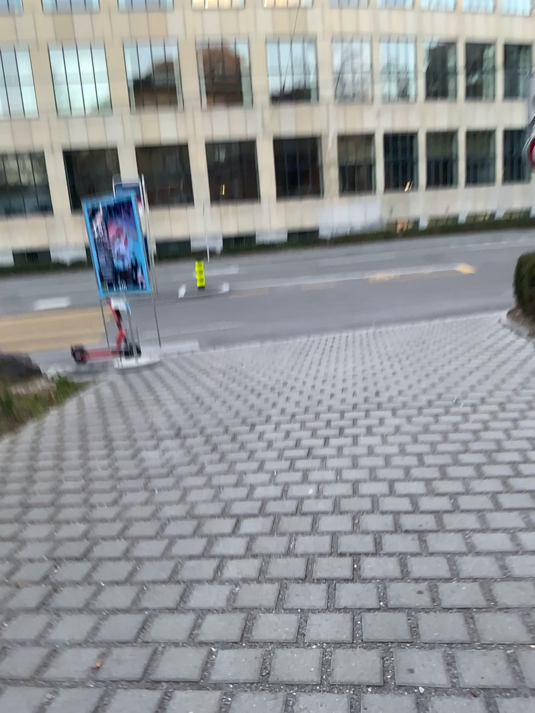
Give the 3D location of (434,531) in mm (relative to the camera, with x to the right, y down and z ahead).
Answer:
(769, 838, 2721)

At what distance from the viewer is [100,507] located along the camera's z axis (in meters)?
3.35

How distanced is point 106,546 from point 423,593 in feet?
4.95

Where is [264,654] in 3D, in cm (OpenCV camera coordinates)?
(-1, 104, 202)

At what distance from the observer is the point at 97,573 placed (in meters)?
2.64

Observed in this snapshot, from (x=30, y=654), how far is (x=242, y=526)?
1115 mm

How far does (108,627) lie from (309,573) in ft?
2.68

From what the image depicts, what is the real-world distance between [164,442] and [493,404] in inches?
97.0

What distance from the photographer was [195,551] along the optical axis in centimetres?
276

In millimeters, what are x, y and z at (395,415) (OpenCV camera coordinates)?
(969, 497, 4461)

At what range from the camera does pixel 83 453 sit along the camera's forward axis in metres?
4.28

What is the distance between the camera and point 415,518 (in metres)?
2.87

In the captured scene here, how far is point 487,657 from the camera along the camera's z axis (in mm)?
1918

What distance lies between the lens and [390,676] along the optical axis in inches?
73.2

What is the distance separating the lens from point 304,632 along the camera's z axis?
2113 millimetres

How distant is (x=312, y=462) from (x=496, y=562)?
1.45 m

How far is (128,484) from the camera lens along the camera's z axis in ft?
12.0
